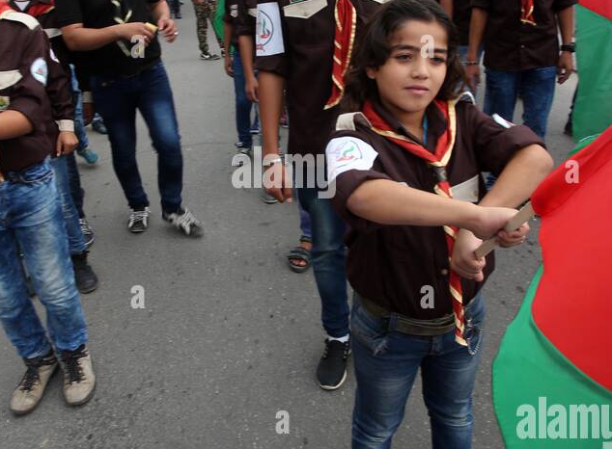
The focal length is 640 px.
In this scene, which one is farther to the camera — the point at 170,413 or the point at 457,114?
the point at 170,413

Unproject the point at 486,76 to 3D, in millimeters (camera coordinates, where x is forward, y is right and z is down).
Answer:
(4360, 1218, -1004)

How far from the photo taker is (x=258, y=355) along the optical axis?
10.8 ft

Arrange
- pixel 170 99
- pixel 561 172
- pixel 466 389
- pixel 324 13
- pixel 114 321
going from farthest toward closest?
pixel 170 99, pixel 114 321, pixel 324 13, pixel 466 389, pixel 561 172

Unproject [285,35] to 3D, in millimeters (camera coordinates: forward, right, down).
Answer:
(2730, -93, -814)

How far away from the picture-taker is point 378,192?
1.53 m

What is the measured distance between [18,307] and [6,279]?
154mm

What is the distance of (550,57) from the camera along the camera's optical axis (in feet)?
14.0

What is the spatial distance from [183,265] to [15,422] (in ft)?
5.19

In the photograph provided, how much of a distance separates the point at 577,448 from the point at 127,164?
12.2ft

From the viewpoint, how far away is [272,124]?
2715 mm

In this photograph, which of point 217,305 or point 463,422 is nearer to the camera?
point 463,422

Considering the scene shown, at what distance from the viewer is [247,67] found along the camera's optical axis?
4.67m

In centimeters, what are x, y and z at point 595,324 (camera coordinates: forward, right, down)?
(146, 64, 22)

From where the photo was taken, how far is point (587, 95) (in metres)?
3.69

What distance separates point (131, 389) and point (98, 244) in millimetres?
1828

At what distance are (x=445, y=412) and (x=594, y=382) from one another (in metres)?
0.67

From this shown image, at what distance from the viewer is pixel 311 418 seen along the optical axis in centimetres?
282

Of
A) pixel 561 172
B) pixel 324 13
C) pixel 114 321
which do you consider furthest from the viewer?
pixel 114 321

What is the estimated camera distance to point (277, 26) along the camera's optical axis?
8.85 ft

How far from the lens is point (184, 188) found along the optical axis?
5.52 meters

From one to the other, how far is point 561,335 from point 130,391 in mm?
2189

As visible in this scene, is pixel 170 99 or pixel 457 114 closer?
pixel 457 114
